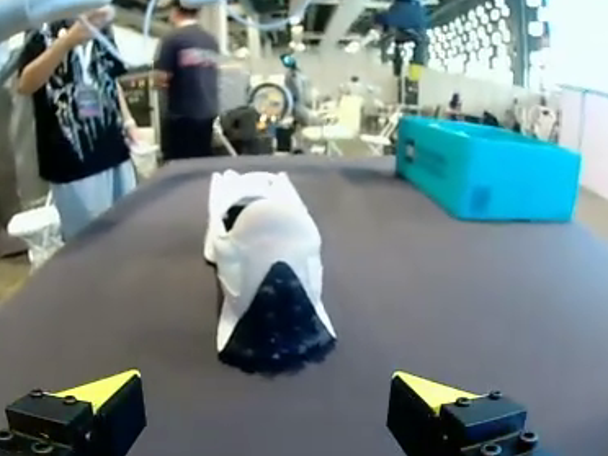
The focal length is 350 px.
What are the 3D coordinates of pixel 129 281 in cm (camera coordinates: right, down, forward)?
(-19.9, 6.0, 35.6)

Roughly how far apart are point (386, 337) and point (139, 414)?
0.22m

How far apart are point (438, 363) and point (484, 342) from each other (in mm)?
57

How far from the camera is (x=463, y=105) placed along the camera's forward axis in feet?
20.20

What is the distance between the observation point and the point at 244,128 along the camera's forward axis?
110.36 inches

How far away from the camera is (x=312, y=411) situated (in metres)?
0.21

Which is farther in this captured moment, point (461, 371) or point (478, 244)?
point (478, 244)

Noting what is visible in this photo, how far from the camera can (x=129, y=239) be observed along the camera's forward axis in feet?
1.54

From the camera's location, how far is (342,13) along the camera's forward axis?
6.08 meters

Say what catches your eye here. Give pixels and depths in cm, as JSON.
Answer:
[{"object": "shoe", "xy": [262, 262], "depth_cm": 21.8}]

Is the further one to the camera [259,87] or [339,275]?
[259,87]

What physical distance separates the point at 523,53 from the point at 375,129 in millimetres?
3387

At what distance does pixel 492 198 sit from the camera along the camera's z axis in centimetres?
52.9

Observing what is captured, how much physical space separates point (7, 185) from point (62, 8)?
2671 mm

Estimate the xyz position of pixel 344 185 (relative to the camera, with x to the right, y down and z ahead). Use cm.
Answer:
(8.5, -9.0, 72.2)

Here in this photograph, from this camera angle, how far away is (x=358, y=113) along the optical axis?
3263mm

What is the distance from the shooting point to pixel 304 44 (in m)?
6.59

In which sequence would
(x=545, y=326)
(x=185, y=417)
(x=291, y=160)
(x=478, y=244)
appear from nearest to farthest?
(x=185, y=417)
(x=545, y=326)
(x=478, y=244)
(x=291, y=160)
